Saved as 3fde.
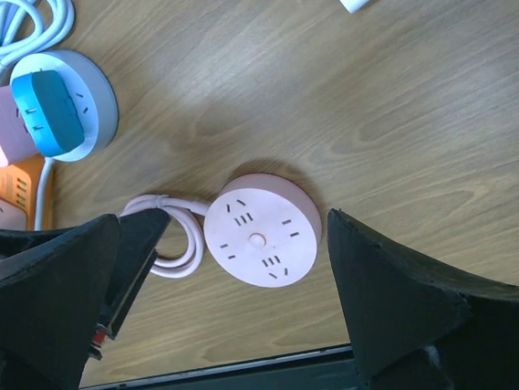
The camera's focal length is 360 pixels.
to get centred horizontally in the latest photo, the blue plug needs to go right.
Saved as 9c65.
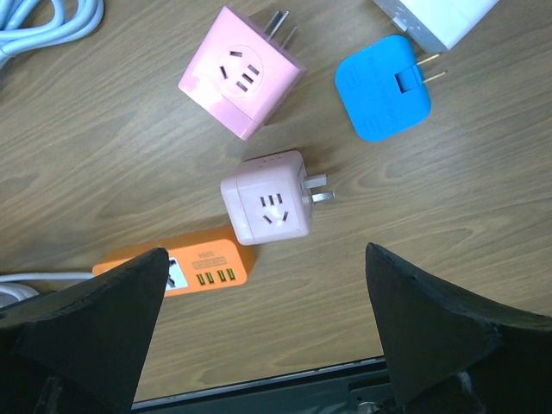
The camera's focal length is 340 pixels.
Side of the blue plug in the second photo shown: right.
